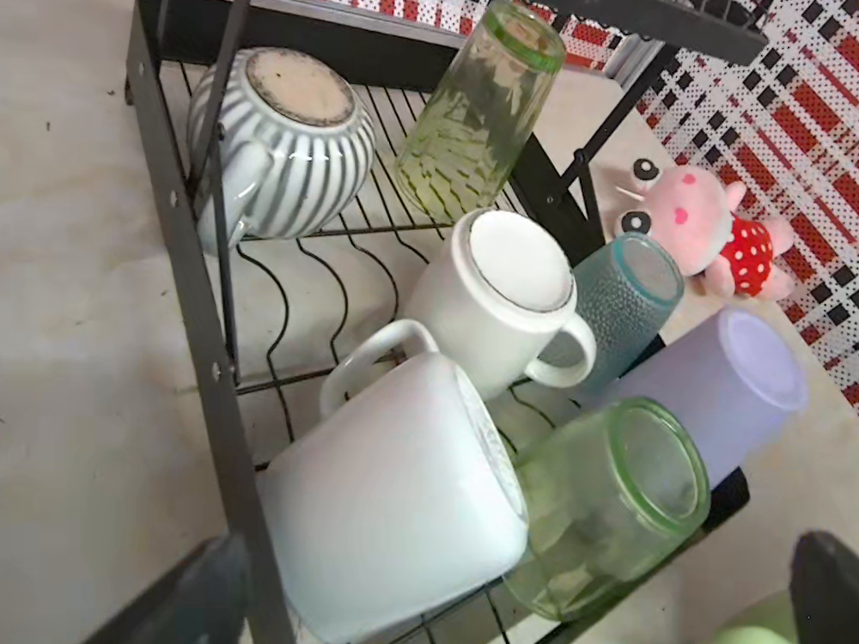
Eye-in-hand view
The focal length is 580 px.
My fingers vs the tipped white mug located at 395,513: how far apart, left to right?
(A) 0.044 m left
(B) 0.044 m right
A
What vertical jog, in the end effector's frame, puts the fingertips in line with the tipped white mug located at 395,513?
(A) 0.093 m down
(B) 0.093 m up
A
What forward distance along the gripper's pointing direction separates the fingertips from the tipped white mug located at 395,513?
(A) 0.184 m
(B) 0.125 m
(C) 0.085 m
C
